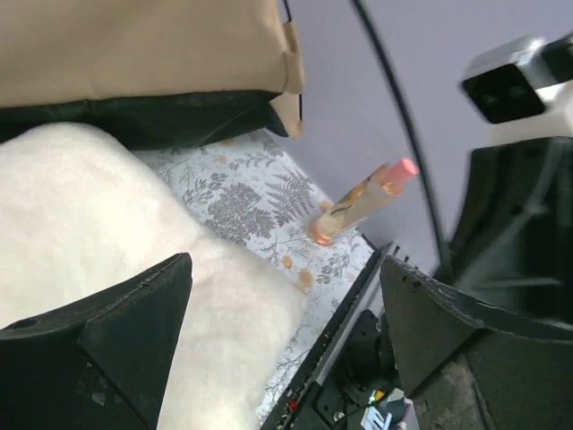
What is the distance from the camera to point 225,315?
32.6cm

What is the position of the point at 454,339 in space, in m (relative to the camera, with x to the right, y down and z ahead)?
(0.040, 0.029, 0.083)

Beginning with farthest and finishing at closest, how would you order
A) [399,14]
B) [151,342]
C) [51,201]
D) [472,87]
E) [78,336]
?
1. [399,14]
2. [51,201]
3. [472,87]
4. [151,342]
5. [78,336]

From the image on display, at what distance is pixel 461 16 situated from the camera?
0.519 meters

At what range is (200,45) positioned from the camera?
31.3cm

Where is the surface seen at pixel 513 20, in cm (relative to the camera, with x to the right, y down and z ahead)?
(32.2, -28.3, 49.3)

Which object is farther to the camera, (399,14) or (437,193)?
(437,193)

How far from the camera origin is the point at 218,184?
552 mm

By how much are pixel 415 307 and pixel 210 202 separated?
449 mm

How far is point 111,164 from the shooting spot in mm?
332

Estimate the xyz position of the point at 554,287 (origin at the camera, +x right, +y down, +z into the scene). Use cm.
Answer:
(14.3, 3.7, 18.5)

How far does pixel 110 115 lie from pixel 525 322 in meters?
0.377

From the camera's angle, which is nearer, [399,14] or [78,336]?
[78,336]

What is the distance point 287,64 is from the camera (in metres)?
0.308

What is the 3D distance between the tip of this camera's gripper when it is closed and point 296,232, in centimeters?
44.8

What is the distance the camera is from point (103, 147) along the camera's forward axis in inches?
13.29

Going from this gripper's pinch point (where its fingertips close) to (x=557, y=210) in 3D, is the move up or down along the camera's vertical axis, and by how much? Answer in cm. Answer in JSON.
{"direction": "up", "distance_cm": 2.3}

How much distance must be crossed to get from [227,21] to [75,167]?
0.184 metres

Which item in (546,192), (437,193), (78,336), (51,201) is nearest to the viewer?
(78,336)

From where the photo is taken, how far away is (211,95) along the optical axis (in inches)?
13.79

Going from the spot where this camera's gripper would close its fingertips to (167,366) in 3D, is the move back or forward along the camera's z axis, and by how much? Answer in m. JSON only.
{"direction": "back", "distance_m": 0.027}

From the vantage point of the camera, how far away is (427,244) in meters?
0.724

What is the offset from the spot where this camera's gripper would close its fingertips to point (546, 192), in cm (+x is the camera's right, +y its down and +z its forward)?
(14.0, -3.3, 3.5)

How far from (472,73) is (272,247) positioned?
1.260 feet

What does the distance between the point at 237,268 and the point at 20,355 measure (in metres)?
0.320

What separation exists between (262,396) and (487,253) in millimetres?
245

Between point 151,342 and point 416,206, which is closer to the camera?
point 151,342
